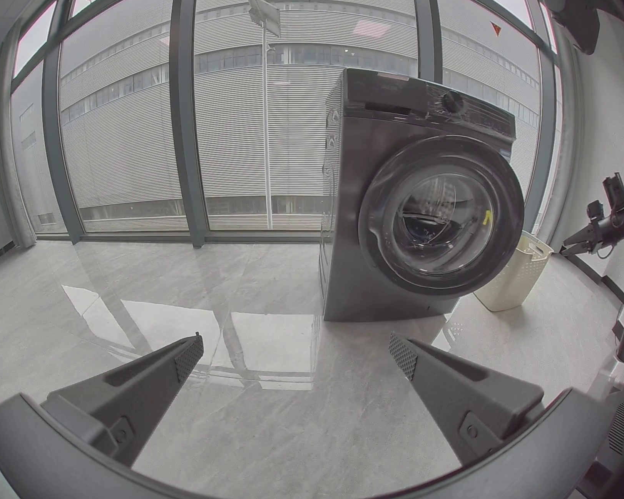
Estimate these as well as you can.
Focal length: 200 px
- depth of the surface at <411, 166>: 19 in
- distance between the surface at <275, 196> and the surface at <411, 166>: 37 in
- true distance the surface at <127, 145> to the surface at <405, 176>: 66 in
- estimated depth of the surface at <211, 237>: 51 in
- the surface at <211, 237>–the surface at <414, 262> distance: 49 in
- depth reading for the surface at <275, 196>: 50 in
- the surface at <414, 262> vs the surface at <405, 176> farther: the surface at <414, 262>
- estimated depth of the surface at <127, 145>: 37 in
